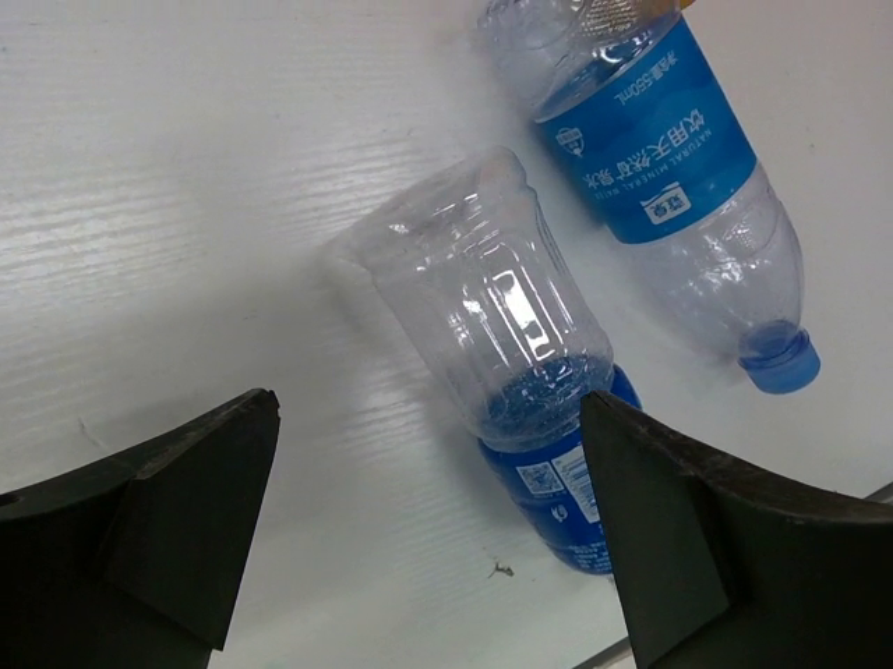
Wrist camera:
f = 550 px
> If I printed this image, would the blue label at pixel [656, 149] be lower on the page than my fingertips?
No.
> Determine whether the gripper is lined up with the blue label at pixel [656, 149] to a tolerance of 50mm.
No.
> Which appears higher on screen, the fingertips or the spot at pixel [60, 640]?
The fingertips.
